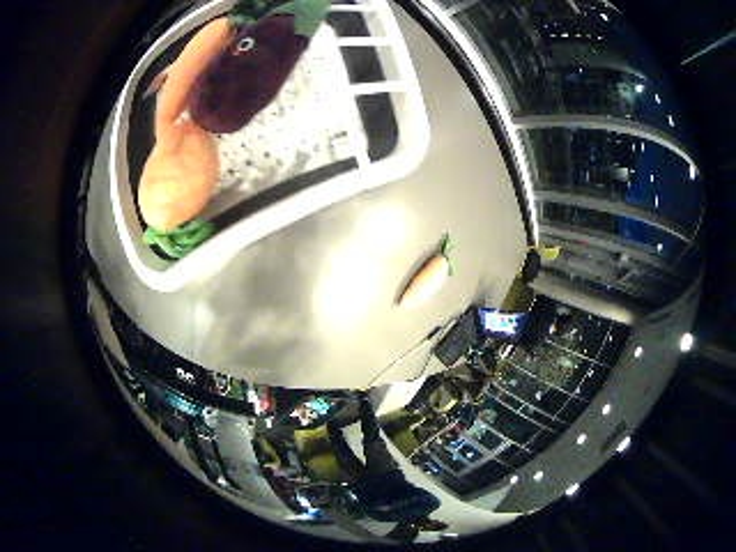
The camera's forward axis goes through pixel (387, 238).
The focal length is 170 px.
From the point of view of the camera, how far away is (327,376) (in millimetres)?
335

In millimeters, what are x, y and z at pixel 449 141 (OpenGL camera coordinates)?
(144, 218, -388)

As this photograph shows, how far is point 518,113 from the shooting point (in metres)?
1.342

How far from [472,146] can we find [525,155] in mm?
2015

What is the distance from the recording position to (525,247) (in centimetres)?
98.7

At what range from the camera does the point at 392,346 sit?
0.439 m

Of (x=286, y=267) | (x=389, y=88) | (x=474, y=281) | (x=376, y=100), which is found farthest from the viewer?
(x=474, y=281)

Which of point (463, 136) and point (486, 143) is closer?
point (463, 136)

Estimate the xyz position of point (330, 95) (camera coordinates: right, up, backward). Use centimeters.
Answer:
(-7.7, 16.8, -17.4)

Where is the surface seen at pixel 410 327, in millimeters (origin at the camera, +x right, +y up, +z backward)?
(56, -287, -463)

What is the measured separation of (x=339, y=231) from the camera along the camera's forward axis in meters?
0.291

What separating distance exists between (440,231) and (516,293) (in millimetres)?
1310

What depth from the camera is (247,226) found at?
0.115 metres

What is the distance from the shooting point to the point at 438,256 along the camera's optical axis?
42.3 centimetres

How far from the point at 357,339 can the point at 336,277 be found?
18.2cm

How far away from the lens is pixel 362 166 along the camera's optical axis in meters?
0.160

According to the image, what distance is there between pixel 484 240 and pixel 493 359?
1593 mm

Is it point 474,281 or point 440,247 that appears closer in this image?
point 440,247

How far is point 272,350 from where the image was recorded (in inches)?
9.93

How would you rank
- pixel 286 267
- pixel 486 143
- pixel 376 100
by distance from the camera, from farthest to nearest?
pixel 486 143, pixel 286 267, pixel 376 100

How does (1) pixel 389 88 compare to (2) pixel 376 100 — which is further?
(2) pixel 376 100

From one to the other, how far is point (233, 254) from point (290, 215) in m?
0.171

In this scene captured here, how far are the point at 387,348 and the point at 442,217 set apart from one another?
0.393 meters
